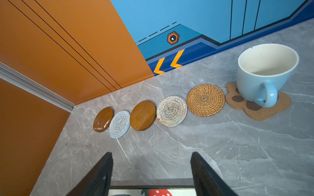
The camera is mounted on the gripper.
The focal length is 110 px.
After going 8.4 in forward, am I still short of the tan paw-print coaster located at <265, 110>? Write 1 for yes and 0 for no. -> 0
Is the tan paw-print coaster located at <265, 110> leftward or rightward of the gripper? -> Right
